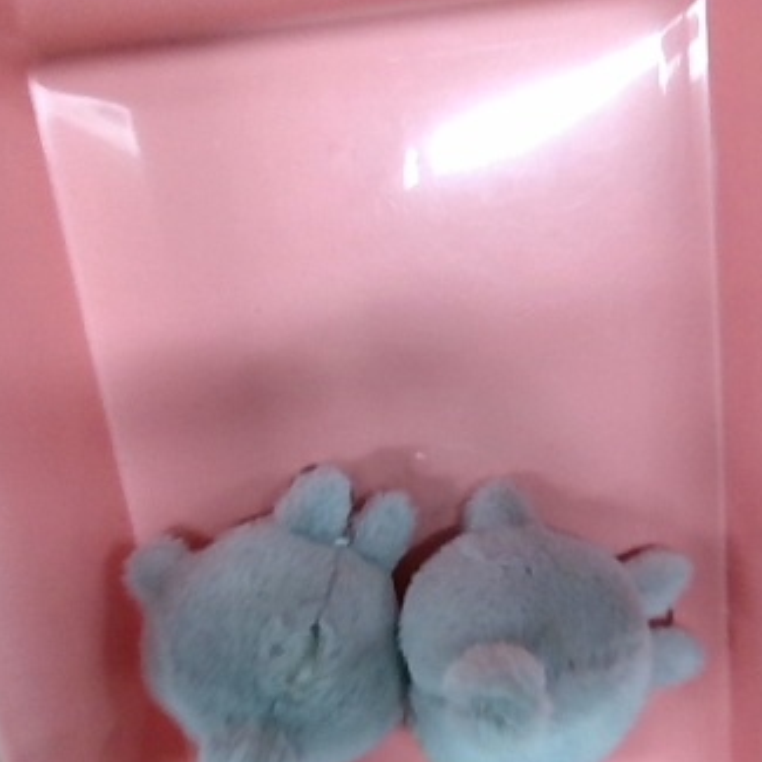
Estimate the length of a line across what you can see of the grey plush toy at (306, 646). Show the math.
True size ≈ 7.8 cm
Endpoints: (161, 702), (395, 612)
Size in pixels = √((395 - 161)² + (702 - 612)²) = 251 px
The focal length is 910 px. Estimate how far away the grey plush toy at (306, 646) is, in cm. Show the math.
Distance from the camera = focal length · true size / size in pixels = 910 · 7.8 / 251 = 28.3 cm
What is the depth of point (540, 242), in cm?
29.7
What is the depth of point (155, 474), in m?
0.325
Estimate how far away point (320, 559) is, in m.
0.296
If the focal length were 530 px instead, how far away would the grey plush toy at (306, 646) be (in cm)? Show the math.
Distance from the camera = focal length · true size / size in pixels = 530 · 7.8 / 251 = 16.5 cm
